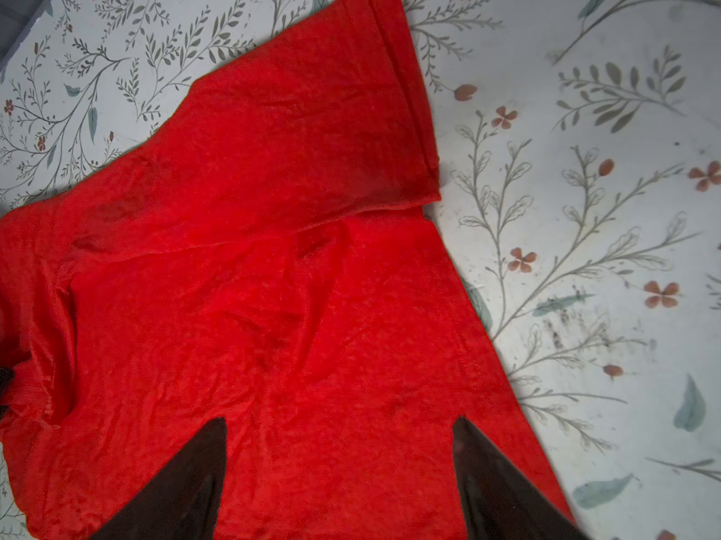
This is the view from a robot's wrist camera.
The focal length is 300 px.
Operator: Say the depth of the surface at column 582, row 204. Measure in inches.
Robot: approx. 6.6 in
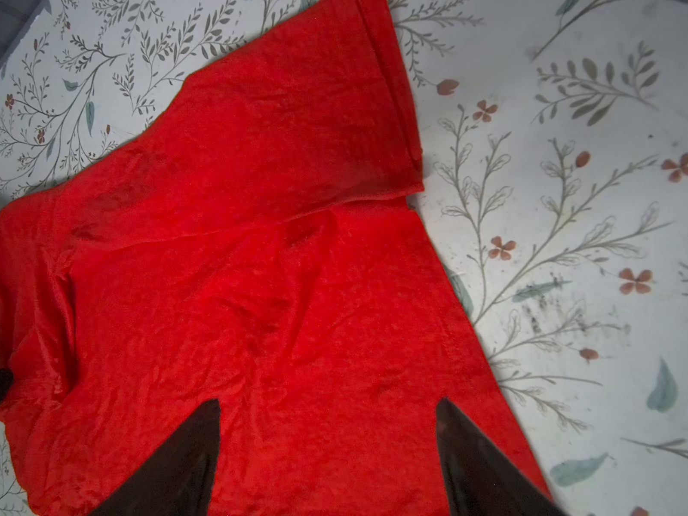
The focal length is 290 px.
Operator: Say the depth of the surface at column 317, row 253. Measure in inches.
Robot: approx. 8.0 in
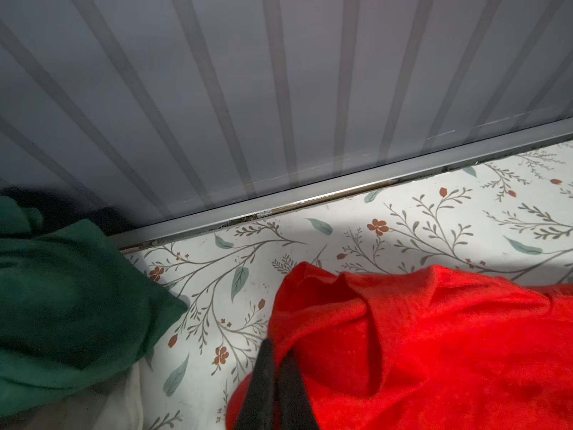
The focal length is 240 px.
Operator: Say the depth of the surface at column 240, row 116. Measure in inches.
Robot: approx. 8.8 in
